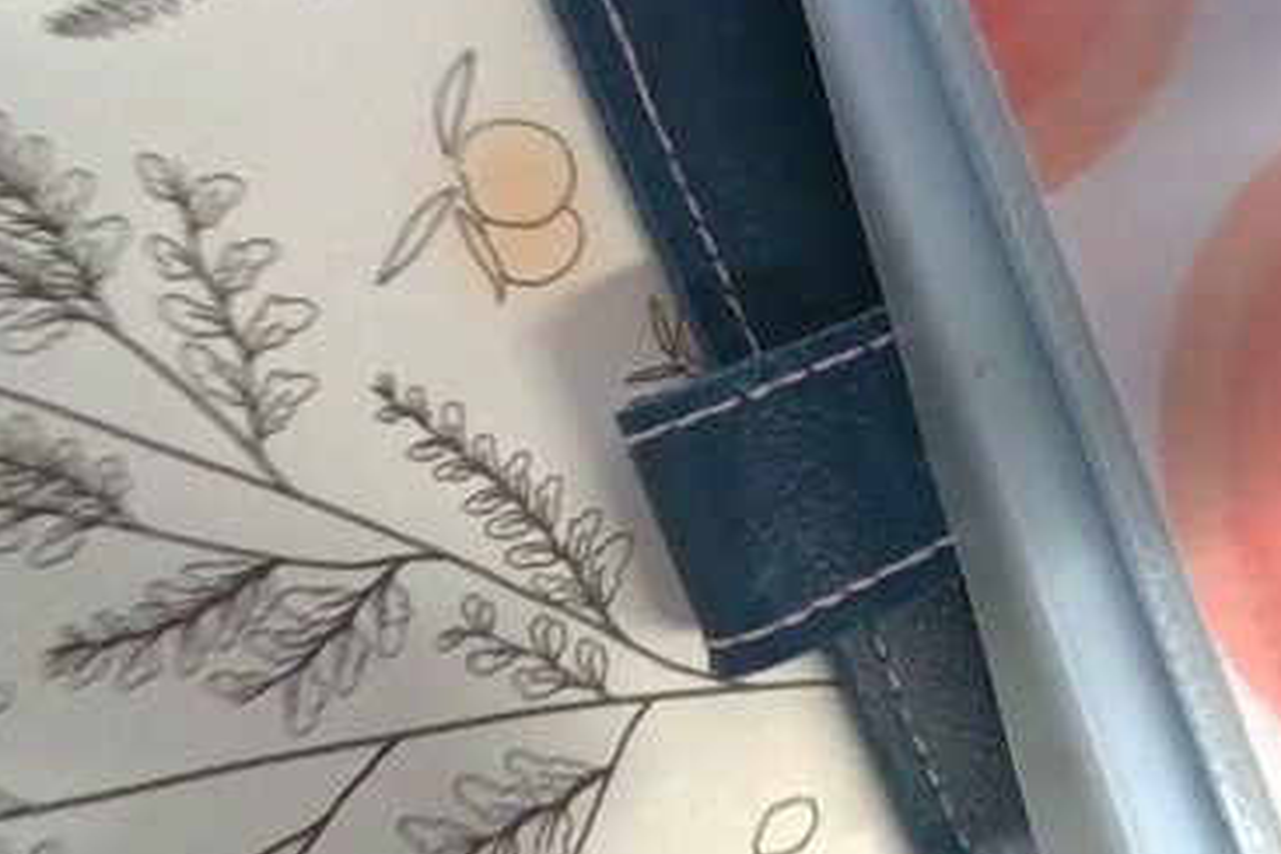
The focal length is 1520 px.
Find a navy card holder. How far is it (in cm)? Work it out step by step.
Position in the image: (785, 470)
Edges: (655, 513), (915, 419)
Apparent size = √((915 − 655)² + (513 − 419)²) = 276 px
Physical size ≈ 2.1 cm
Distance from the camera = focal length × physical size ÷ apparent size = 1520 × 2.1 ÷ 276 = 11.6 cm
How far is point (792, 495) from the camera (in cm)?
11.5
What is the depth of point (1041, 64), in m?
0.11
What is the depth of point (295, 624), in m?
0.12
